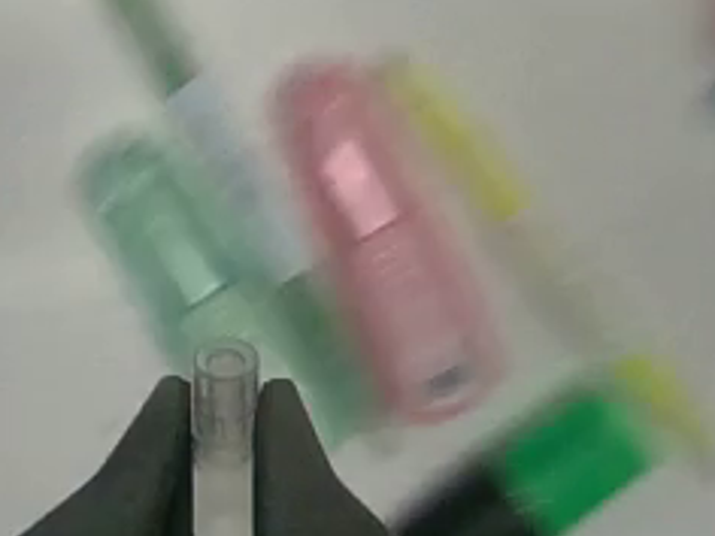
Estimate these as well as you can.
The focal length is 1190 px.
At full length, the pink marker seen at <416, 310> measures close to 9 centimetres.
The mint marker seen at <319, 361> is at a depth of 27 centimetres.
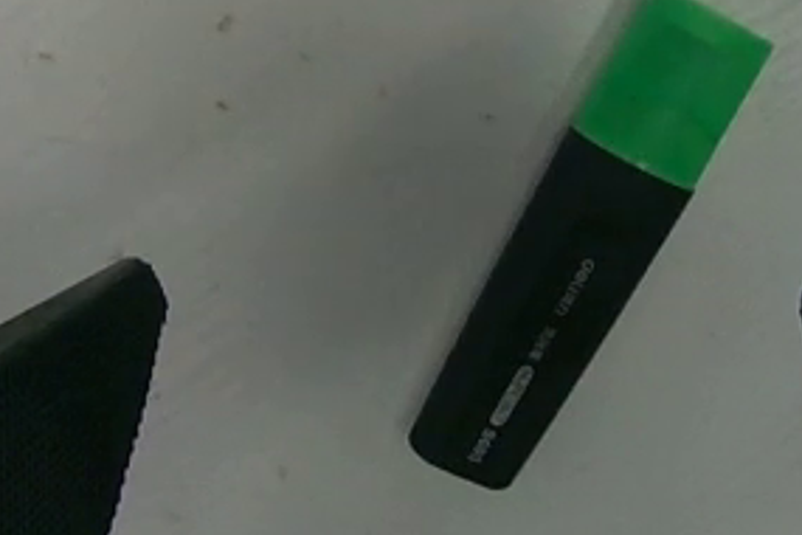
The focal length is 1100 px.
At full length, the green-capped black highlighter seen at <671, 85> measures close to 10 centimetres.
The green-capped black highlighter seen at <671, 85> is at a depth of 20 centimetres.
